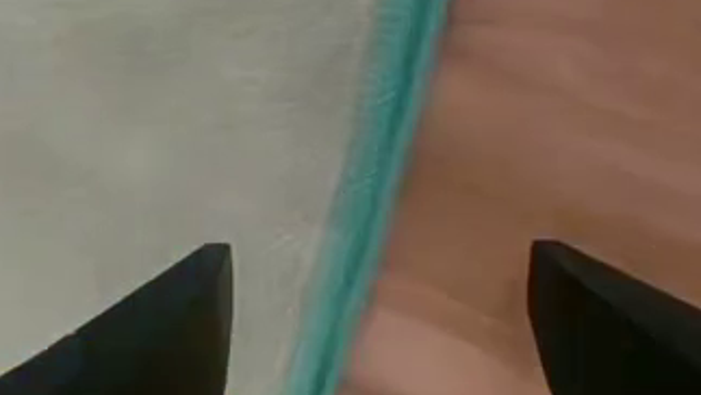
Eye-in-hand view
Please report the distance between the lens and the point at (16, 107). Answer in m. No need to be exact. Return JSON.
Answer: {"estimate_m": 0.15}
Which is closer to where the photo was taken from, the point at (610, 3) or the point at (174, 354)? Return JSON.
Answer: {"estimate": "point at (174, 354)"}
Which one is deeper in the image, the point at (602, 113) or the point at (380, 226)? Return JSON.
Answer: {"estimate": "point at (380, 226)"}
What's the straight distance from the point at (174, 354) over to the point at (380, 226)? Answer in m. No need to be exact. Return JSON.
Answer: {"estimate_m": 0.06}
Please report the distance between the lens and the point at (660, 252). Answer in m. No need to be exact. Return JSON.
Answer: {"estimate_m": 0.11}
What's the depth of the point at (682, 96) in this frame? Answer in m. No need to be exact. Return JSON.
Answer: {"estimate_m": 0.10}
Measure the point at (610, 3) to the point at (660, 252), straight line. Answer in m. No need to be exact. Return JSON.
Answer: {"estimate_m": 0.04}
